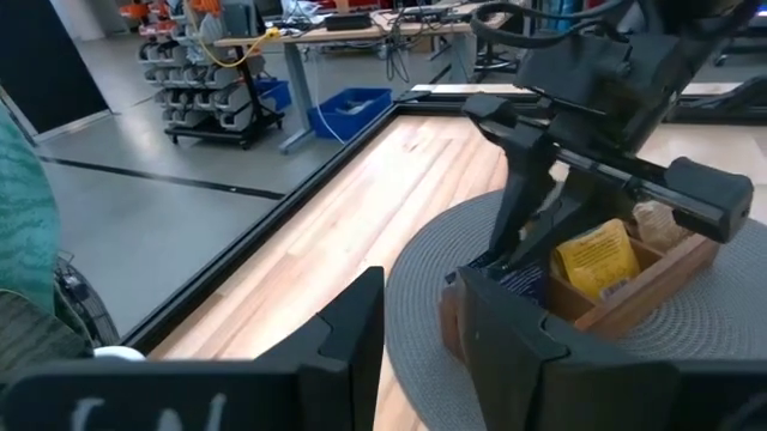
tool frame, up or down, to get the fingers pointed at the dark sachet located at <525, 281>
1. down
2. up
1
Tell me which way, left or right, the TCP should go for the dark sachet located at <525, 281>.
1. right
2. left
1
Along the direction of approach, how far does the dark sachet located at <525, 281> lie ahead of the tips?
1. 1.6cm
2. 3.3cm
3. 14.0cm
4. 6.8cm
3
